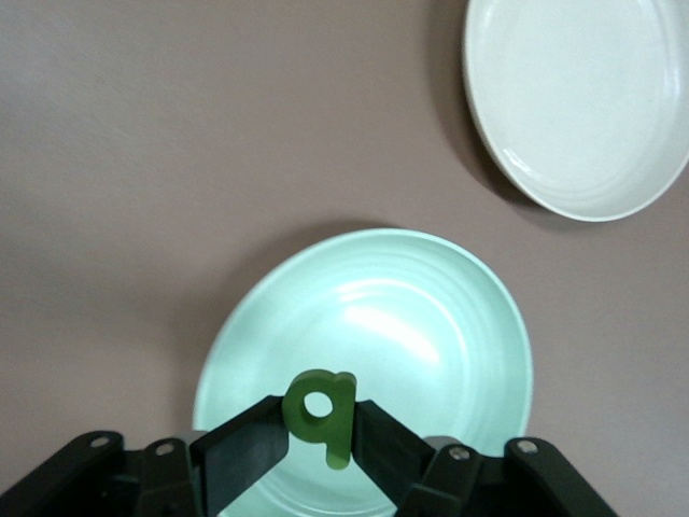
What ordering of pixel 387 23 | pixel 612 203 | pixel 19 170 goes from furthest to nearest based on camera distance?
pixel 612 203 → pixel 387 23 → pixel 19 170

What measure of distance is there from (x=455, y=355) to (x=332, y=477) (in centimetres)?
10.7

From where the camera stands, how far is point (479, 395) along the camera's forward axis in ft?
0.907

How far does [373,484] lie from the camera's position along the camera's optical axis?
9.4 cm

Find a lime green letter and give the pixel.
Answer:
(322, 416)

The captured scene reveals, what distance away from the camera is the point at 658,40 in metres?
0.302

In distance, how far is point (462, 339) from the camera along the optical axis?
0.270 metres

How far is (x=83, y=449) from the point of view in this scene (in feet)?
0.315

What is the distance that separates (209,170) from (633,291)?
32.4cm

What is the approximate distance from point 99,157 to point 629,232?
1.168 feet

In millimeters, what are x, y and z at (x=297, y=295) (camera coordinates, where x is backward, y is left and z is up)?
(-225, 27, -17)

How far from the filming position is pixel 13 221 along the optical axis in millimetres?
189

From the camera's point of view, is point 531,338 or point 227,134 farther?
point 531,338

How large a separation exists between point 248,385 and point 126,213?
0.107 m

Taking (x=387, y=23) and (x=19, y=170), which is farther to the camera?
(x=387, y=23)

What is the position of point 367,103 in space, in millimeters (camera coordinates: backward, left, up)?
(-239, -11, 91)

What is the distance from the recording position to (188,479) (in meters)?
0.093

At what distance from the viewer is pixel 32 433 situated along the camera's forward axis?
0.198 metres
